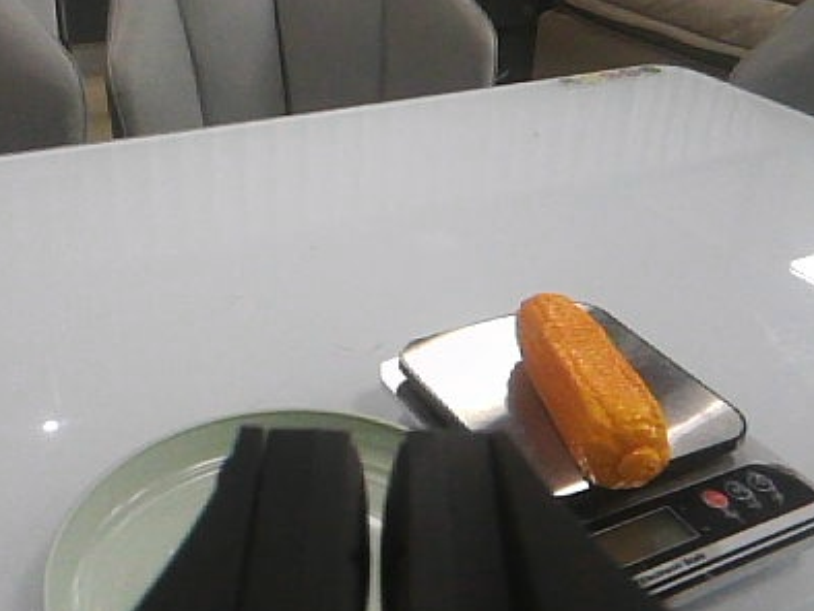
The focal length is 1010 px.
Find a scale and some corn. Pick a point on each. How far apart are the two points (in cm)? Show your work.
Scale: pixel (728, 510), depth ≈ 46.9 cm
Corn: pixel (608, 417), depth ≈ 44.5 cm
Gap in the image plane ≈ 7.6 cm
Depth gap = 46.9 - 44.5 = 2.4 cm
Total distance = √(gap in the image plane² + depth gap²) = √(7.6² + 2.4²) = 8.0 cm
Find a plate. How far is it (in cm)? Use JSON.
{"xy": [120, 535], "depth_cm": 45.0}
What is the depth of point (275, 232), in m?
0.752
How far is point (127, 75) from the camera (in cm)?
109.1
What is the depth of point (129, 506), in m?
0.462
